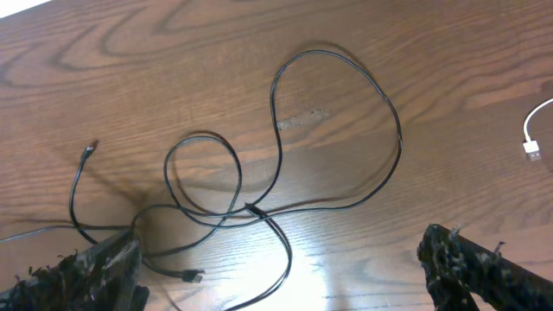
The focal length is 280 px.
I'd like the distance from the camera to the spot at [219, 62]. Roughly 441 millimetres
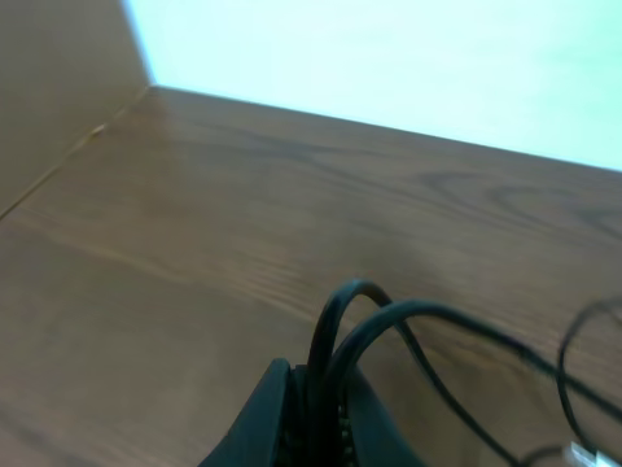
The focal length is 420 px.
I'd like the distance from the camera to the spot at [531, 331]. Roughly 424 millimetres
